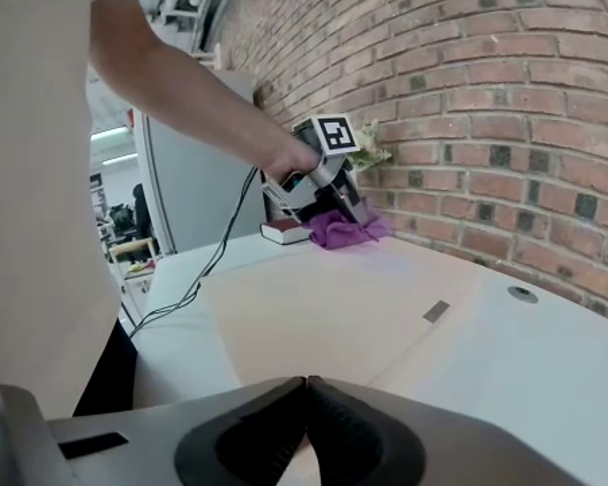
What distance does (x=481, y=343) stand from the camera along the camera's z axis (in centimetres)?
18.8

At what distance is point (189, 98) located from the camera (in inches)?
8.79

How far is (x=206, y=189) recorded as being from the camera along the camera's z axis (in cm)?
97.3

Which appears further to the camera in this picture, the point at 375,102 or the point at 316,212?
the point at 375,102

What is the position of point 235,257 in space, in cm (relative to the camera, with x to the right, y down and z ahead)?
(-18.9, 3.8, 54.4)

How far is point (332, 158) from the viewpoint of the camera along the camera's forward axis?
29.5cm

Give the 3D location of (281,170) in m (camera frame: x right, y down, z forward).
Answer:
(-0.034, -0.109, 0.301)

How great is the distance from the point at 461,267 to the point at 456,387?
315 millimetres

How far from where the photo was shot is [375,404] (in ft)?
0.21

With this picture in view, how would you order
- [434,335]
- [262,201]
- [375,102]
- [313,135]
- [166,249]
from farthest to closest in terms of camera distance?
[262,201] > [166,249] > [375,102] > [313,135] > [434,335]

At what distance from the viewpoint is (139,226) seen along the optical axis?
212.1cm

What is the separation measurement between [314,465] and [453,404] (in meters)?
0.14

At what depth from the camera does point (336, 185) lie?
1.066 feet

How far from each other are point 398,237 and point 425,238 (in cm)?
8.5

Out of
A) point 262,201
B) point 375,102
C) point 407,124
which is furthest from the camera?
point 262,201

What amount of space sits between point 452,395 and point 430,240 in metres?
0.43

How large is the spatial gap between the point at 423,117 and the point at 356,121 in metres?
0.23

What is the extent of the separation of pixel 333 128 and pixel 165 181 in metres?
0.90

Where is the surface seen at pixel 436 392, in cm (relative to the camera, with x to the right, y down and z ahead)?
(13.1, 14.1, 14.5)

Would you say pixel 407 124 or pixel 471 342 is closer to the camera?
pixel 471 342

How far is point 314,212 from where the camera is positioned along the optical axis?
0.37 m

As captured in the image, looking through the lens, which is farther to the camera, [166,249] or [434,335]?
[166,249]

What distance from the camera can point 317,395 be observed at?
0.08 metres
